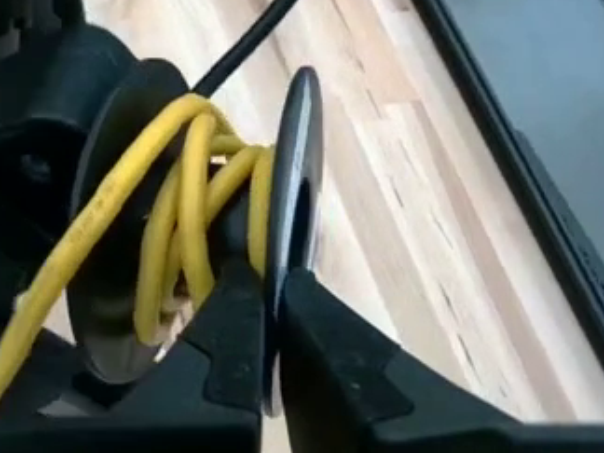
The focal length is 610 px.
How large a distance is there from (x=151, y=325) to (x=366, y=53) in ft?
1.63

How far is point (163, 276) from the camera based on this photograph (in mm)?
117

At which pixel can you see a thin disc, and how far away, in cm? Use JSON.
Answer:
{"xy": [295, 185], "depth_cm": 10.6}

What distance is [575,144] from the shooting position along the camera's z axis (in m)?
1.97

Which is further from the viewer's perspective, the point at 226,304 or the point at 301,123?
the point at 301,123

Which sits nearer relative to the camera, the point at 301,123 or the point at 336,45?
the point at 301,123

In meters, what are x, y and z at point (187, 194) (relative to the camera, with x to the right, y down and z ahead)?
(-0.021, -0.006, 0.110)

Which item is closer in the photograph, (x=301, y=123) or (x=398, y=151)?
(x=301, y=123)

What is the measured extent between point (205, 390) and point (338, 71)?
51.4cm

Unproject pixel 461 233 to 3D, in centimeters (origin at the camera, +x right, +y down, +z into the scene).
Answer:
(13.3, 0.5, 54.1)

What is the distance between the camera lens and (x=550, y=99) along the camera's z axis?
2002 mm

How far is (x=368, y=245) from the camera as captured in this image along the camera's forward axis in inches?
19.44

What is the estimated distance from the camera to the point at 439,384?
7.0cm

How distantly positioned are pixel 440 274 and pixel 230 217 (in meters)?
0.42

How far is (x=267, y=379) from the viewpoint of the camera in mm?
94

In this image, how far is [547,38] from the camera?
211.9cm

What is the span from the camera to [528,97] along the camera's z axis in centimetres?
196.2
